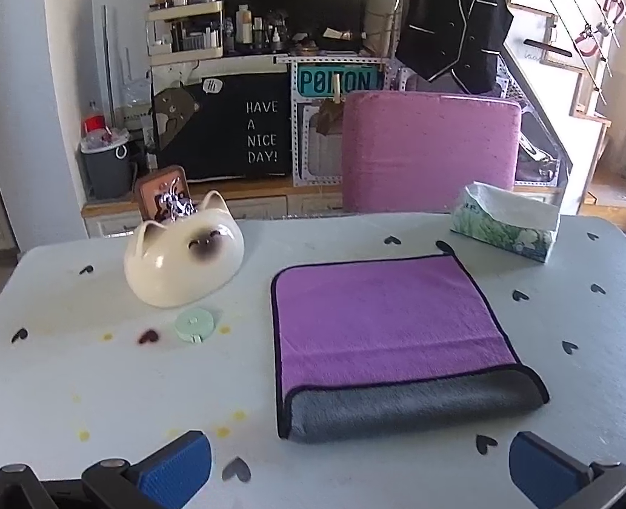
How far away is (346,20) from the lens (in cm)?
202.5

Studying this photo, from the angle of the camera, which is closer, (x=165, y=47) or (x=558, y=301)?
(x=558, y=301)

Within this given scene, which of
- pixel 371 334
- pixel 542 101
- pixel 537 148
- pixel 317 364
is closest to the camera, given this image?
pixel 317 364

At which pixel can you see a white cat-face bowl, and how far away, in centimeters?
(186, 264), 57.6 centimeters

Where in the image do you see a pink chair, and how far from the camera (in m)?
(428, 149), 1.737 m

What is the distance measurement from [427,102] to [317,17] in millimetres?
775

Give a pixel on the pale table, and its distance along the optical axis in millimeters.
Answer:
(59,373), 495 millimeters

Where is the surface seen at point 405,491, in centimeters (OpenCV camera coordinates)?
(8.3, 21.8, 37.0)

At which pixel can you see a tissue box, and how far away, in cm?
(507, 222), 67.4 cm

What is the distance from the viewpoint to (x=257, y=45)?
177.1 cm

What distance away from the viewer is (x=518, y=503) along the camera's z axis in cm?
34.7

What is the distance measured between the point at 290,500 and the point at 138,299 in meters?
0.374

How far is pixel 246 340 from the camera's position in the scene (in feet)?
1.783

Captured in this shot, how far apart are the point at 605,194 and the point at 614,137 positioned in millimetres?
551

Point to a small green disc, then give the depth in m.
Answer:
(193, 325), 0.556 m

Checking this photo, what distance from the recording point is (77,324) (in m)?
0.570

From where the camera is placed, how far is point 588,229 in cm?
79.9

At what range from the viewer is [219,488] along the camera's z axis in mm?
376

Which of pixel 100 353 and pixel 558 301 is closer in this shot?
pixel 100 353

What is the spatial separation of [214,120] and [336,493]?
5.901 ft

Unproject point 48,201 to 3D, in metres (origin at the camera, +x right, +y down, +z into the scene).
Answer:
(-1.267, -0.299, 1.896)

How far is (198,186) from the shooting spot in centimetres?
204.2

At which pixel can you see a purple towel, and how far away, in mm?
(386, 319), 571 mm
